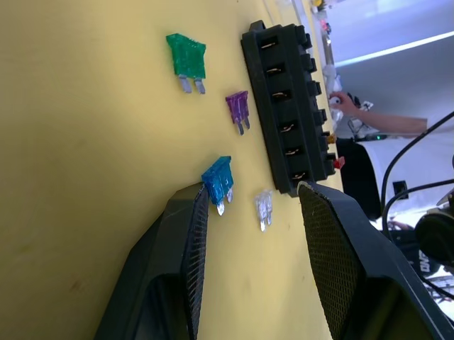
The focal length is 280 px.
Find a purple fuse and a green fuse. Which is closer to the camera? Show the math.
Purple fuse: pixel (237, 108), depth ≈ 14.1 cm
Green fuse: pixel (188, 58), depth ≈ 10.4 cm
Depths: 10.4 < 14.1
Closer: green fuse
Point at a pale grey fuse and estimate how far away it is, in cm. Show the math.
Location: (262, 207)
Edge pixels: (263, 191), (263, 231)
Size in the image = 231 − 191 = 40 px
Actual size ≈ 2.3 cm
Distance from the camera = focal length × actual size / size in the image = 280 × 2.3 / 40 = 16.1 cm
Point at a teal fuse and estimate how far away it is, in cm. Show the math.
Location: (218, 179)
Edge pixels: (215, 161), (220, 214)
Size in the image = √((220 − 215)² + (214 − 161)²) = 53 px
Actual size ≈ 2.1 cm
Distance from the camera = focal length × actual size / size in the image = 280 × 2.1 / 53 = 11.1 cm
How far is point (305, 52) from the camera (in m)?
0.18
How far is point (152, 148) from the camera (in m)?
0.09
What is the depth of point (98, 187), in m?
0.07
